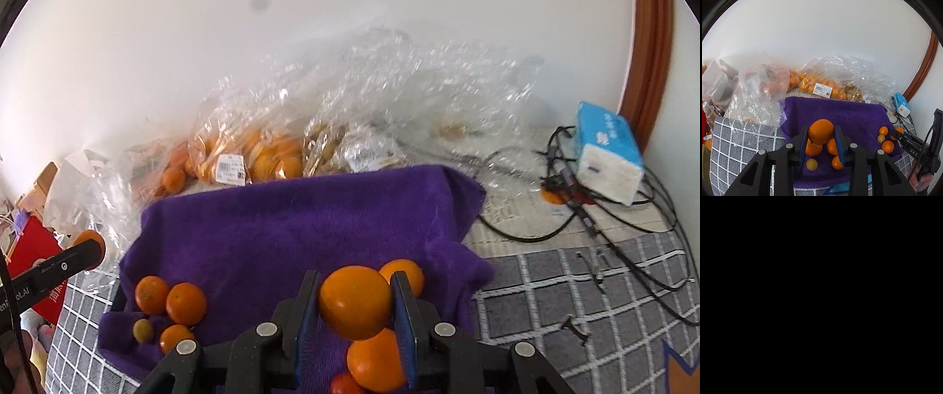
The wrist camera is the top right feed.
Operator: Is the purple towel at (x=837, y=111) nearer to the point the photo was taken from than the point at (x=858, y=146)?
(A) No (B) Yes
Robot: (A)
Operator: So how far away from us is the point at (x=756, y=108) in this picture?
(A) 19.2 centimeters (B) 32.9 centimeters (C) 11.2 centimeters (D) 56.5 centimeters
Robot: (A)
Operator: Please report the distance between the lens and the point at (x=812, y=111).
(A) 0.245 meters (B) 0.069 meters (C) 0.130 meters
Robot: (A)
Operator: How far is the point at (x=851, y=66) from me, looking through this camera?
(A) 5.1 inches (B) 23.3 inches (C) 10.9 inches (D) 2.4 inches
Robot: (C)
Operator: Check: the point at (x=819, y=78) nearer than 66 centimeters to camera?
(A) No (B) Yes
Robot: (B)
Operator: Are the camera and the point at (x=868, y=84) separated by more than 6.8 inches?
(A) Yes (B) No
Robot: (A)
